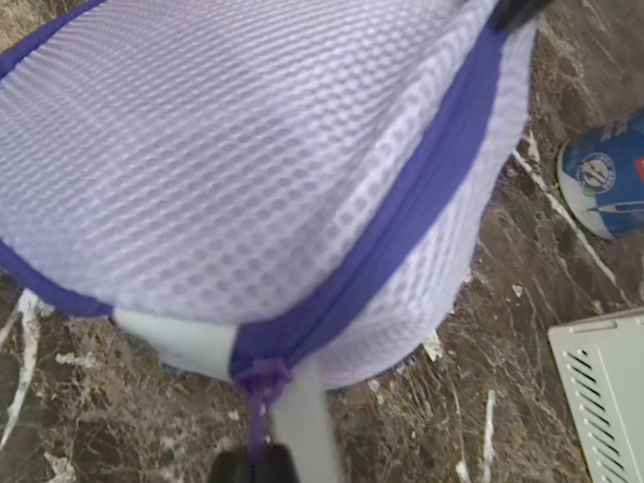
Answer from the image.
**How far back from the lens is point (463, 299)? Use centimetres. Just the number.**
31.4

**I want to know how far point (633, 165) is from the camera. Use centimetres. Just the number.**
33.5

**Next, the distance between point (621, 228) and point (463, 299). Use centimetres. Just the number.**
12.2

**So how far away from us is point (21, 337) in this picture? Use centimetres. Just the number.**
19.9

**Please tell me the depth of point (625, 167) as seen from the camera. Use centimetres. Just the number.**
34.0

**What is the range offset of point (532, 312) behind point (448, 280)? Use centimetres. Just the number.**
22.1

